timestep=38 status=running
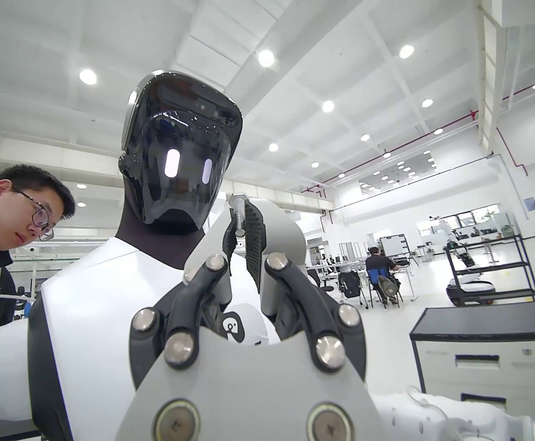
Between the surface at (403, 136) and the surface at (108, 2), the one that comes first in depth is the surface at (108, 2).
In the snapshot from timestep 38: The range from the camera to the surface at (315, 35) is 2.8 m.
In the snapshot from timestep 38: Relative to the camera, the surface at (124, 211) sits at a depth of 0.3 m.
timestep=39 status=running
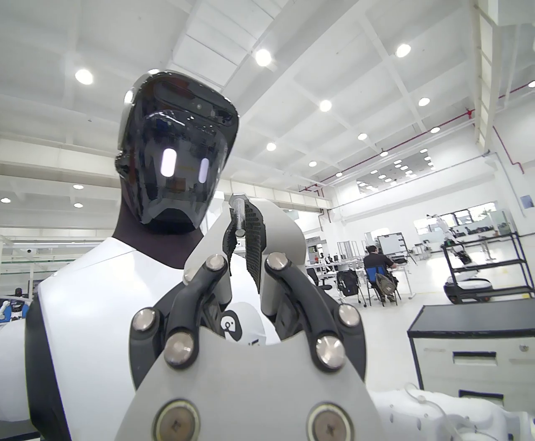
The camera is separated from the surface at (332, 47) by 3.0 m.
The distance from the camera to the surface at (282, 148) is 5.1 m.
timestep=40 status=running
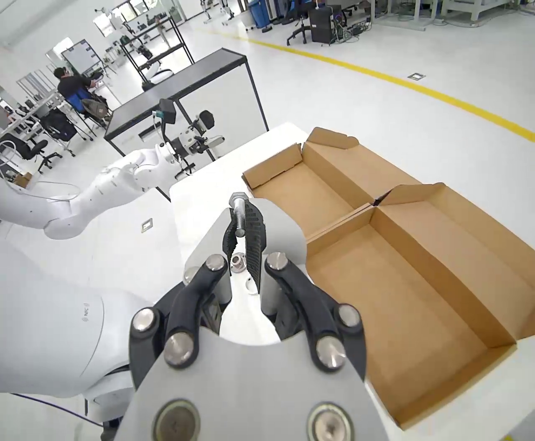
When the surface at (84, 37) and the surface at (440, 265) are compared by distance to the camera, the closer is the surface at (440, 265).
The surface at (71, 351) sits 0.3 m from the camera.
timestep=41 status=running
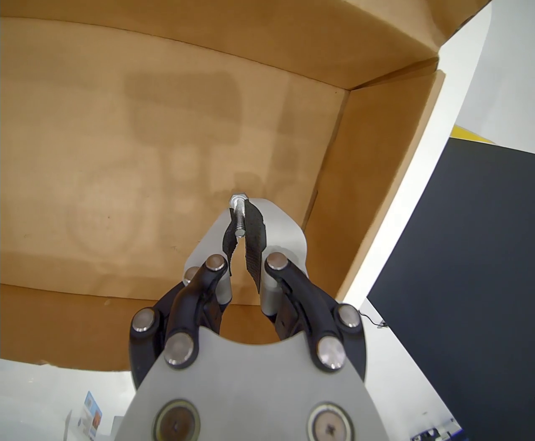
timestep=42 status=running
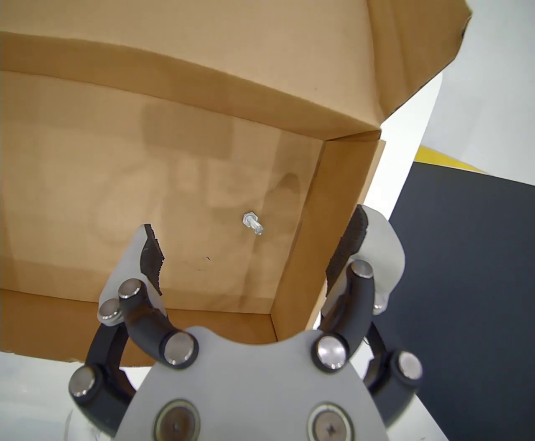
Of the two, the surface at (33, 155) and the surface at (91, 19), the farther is the surface at (33, 155).
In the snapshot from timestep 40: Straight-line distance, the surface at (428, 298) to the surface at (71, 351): 0.7 m.
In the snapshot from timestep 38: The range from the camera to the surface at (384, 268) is 3.6 m.
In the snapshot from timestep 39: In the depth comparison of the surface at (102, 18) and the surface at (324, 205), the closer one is the surface at (102, 18).
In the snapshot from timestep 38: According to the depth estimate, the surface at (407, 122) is 4.6 m from the camera.
